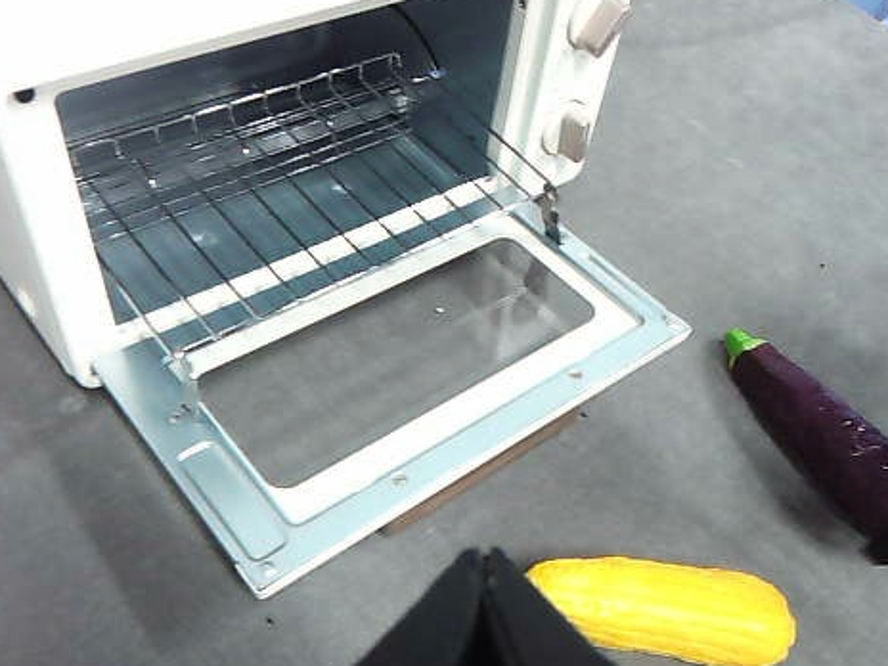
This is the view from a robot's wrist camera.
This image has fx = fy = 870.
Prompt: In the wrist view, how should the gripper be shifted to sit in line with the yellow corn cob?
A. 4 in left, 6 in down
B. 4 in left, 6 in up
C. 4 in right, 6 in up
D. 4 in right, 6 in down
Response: D

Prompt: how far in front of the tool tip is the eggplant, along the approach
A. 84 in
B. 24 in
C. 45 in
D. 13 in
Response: D

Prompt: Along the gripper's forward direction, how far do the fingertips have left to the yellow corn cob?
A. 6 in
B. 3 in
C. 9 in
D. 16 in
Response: C

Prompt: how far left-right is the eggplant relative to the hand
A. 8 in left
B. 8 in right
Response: B

